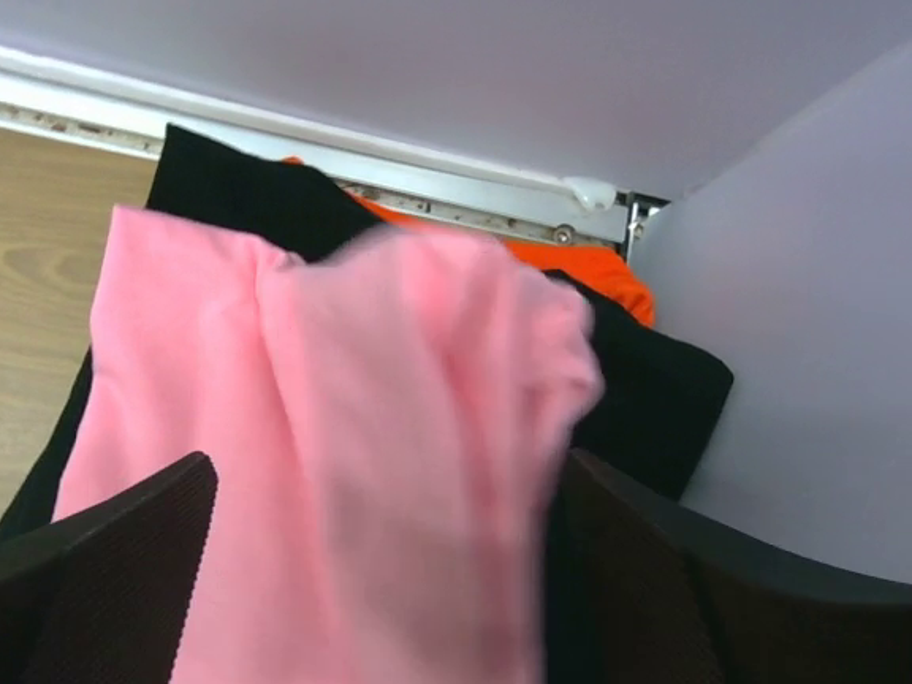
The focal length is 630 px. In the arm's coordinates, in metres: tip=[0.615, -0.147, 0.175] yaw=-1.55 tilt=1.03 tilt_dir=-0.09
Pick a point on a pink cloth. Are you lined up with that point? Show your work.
Pink cloth: at (410, 420)
Where the gripper would land if lowered vertically: (353, 469)
Error right in the picture ≈ 0.022 m
Error up in the picture ≈ 0.019 m
Picture right, in the arm's axes = (cos(yaw), sin(yaw)) = (cos(-1.55), sin(-1.55)) = (0.021, -1.000)
Picture up, in the arm's axes = (-sin(yaw), cos(yaw)) = (1.000, 0.021)
Move = error right × picture right + error up × picture up = 0.022 × (0.021, -1.000) + 0.019 × (1.000, 0.021) = (0.019, -0.022) m
Target = tip + move = (0.615, -0.147) + (0.019, -0.022) = (0.634, -0.169) m
Length of the move = √(0.019² + (-0.022)²) = 0.029 m
Lined up (within 0.02 m)? 0.029 ≥ 0.02, so no
